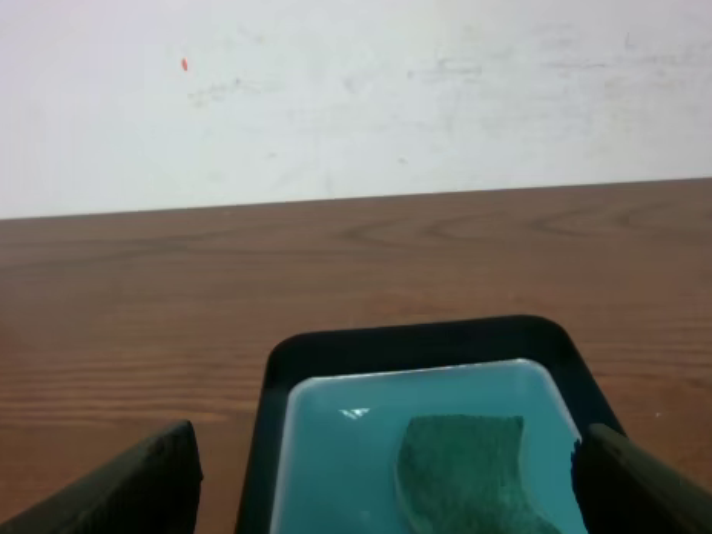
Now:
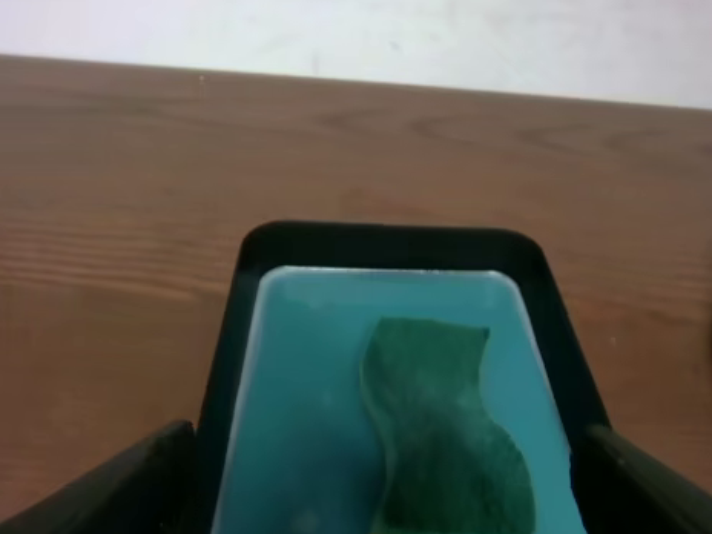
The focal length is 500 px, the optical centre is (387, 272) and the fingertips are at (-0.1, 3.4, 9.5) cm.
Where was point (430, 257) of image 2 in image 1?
[453, 351]
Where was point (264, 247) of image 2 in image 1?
[289, 362]
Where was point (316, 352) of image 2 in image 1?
[350, 462]
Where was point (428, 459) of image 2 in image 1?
out of view
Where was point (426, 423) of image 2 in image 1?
[468, 525]
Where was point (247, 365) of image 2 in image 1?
[280, 484]
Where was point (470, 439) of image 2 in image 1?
out of view
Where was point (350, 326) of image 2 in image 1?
[382, 430]
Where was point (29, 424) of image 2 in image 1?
out of view
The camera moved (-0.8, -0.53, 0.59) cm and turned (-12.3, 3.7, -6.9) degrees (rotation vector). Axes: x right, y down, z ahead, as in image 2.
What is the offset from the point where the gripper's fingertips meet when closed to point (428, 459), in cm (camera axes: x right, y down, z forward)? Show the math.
Same point in image 1: out of view, so can't triangulate
Estimated depth ~ 21.9 cm
Right of the camera = (x - centre x) * depth / focal length = (428 - 387) * 21.9 / 500 = 1.8 cm
Down from the camera = (y - centre y) * depth / focal length = (459 - 272) * 21.9 / 500 = 8.2 cm
From the fingertips = (right, down, depth) - fingertips = (1.8, 8.2, 21.9) - (-0.1, 3.4, 9.5) = (1.9, 4.8, 12.4) cm
Between the fingers? no
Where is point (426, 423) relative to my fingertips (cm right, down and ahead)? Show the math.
Same point in image 1: (468, 525)
Lens distortion: small
Without the rotation = (468, 525) rotated by (12.3, -3.7, 6.9) degrees = (408, 406)
Parallax in x = 408 - 426 = -18 px
Pixels from centre = 408 - 387 = 21 px
Depth = (focal length * move right - pixels from centre * move ahead) / parallax = (500 * (-0.8) - 21 * 0.59) / (-18) = (-400 - 12.39) / (-18) = -412.39 / (-18) = 22.9 cm
Right of the camera = (x - centre x) * depth / focal length = (426 - 387) * 22.9 / 500 = 1.8 cm
Down from the camera = (y - centre y) * depth / focal length = (423 - 272) * 22.9 / 500 = 6.9 cm
From the fingertips = (right, down, depth) - fingertips = (1.8, 6.9, 22.9) - (-0.1, 3.4, 9.5) = (1.9, 3.5, 13.4) cm
Between the fingers? no
